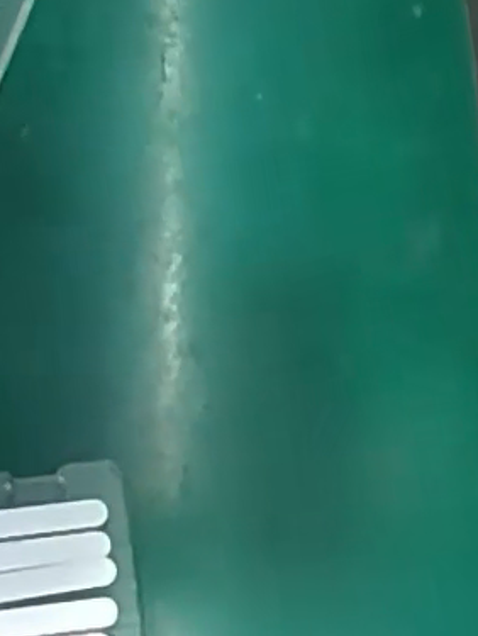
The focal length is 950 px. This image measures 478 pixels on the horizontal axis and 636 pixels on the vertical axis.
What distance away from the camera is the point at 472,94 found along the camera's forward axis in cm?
45.0

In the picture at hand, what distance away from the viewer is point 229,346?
0.40 m

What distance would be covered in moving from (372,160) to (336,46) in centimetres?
6.2

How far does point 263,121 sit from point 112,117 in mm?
69

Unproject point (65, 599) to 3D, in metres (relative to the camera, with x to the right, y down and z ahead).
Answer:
(-0.063, 0.102, 0.340)

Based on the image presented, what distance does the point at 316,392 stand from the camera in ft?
1.28

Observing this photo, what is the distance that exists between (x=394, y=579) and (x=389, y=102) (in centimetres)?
21.4

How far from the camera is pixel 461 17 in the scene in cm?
45.8

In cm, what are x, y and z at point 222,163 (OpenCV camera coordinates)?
(-0.7, -6.8, 42.1)

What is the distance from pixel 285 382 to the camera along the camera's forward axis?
1.281 ft

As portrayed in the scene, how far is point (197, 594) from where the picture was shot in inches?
13.87

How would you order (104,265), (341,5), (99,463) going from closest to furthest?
(99,463) → (104,265) → (341,5)

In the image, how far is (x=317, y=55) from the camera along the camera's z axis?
44.7 cm

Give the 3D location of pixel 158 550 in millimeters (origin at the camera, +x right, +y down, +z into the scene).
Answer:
(-30, 87, 355)

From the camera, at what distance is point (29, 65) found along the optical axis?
452 mm

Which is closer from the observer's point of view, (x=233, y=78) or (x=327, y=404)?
(x=327, y=404)

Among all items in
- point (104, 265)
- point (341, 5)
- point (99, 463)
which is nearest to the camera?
point (99, 463)

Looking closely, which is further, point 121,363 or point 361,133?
point 361,133

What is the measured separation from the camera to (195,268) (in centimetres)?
40.7

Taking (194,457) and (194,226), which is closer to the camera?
(194,457)

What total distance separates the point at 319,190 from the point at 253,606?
0.18 m

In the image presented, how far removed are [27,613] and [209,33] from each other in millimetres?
273

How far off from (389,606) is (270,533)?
0.168 feet
